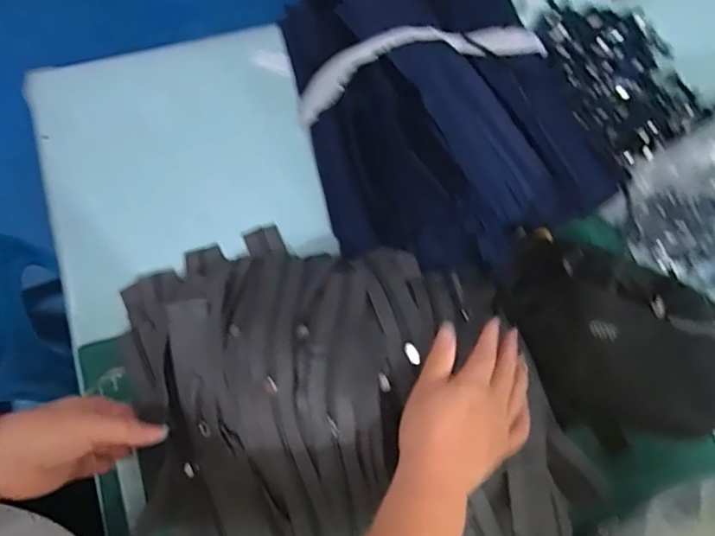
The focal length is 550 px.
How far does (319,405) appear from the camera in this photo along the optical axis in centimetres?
44.1

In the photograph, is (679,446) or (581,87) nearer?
(679,446)

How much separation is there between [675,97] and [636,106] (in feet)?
0.178

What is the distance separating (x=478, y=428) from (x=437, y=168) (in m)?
0.271

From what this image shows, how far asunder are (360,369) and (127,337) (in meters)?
0.255

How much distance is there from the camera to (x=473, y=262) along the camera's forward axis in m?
0.564

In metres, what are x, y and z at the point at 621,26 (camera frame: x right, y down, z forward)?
(0.322, -0.295, 0.674)

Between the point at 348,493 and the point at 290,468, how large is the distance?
5.3cm

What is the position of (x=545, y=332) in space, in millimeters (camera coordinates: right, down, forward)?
(179, 62, 527)

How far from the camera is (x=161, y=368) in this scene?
21.01 inches

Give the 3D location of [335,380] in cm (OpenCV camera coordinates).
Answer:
(-1.7, 9.1, 44.3)

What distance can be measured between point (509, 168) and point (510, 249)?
10.2 centimetres

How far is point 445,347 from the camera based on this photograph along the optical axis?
431 mm

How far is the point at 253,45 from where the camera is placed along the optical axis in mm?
657

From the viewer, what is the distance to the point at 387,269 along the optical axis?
561 millimetres

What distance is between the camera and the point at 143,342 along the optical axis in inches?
21.45

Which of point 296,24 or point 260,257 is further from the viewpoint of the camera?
point 296,24

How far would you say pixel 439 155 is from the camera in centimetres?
55.5

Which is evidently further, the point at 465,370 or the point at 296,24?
the point at 296,24

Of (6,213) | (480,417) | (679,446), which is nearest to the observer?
(480,417)

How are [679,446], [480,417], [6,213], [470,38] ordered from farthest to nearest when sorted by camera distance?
[6,213], [470,38], [679,446], [480,417]

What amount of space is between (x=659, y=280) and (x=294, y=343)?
0.387 metres

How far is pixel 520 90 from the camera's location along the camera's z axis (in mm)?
633
